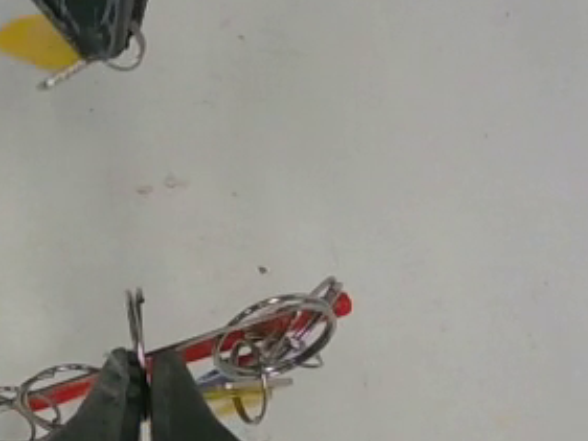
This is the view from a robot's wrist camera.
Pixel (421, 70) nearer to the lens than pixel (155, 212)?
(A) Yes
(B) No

(B) No

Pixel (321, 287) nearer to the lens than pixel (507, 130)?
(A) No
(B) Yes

(B) Yes

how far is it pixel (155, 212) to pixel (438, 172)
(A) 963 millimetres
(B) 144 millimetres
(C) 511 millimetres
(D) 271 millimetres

(B) 144 millimetres

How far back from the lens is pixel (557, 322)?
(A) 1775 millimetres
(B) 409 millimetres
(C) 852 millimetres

(B) 409 millimetres

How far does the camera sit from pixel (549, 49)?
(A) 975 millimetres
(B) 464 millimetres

(B) 464 millimetres

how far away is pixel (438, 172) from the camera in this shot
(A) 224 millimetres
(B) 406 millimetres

(B) 406 millimetres

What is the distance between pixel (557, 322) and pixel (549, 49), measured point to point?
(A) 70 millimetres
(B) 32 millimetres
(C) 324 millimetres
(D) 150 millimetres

(D) 150 millimetres

